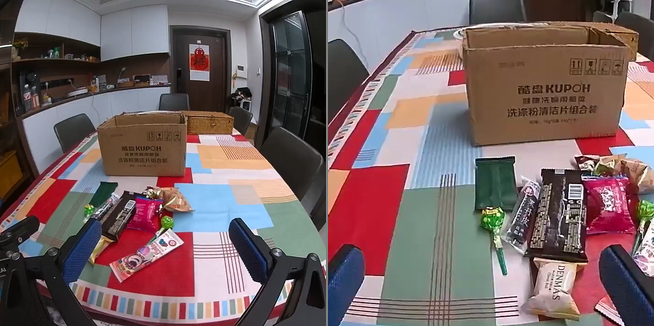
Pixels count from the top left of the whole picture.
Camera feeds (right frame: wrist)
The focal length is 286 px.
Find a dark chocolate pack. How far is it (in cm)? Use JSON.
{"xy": [560, 217], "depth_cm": 28.8}
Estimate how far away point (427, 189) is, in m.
0.365
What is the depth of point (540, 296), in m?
0.214
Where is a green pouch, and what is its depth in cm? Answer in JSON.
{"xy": [495, 184], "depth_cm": 34.9}
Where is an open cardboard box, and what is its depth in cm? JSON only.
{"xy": [548, 87], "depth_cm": 36.9}
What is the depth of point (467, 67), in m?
0.350
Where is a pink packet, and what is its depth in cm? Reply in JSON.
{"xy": [608, 205], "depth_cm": 27.7}
